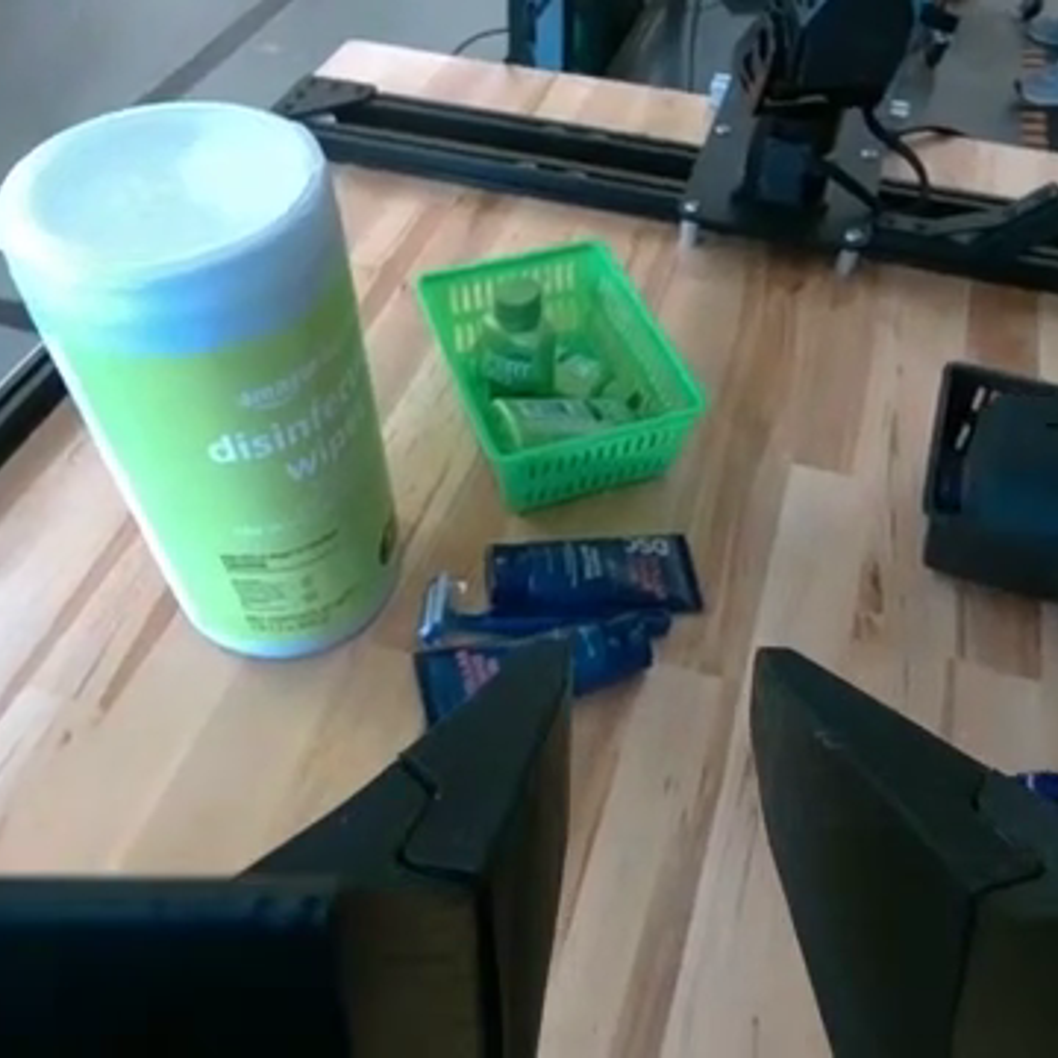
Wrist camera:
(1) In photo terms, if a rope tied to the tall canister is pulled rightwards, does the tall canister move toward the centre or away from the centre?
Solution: Toward the centre
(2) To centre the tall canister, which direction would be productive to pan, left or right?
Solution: Left
